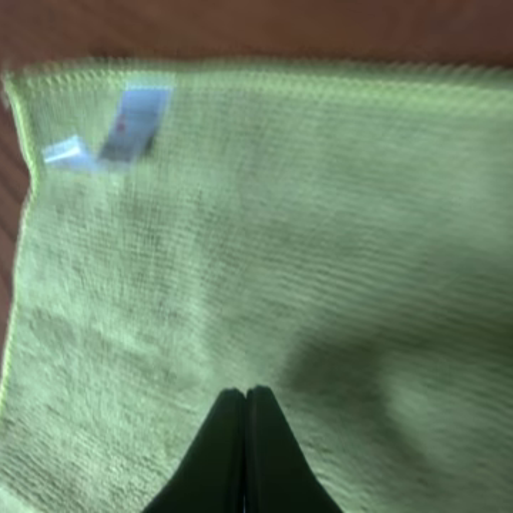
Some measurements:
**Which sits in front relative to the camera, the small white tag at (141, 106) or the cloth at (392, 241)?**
The cloth

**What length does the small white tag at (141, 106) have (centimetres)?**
2.4 cm

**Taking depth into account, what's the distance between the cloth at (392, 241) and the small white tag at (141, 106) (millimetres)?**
83 mm

